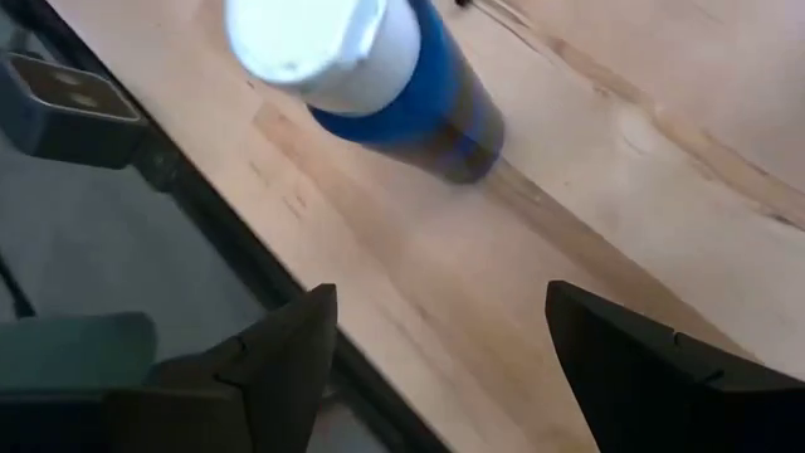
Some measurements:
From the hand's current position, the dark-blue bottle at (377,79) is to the left.
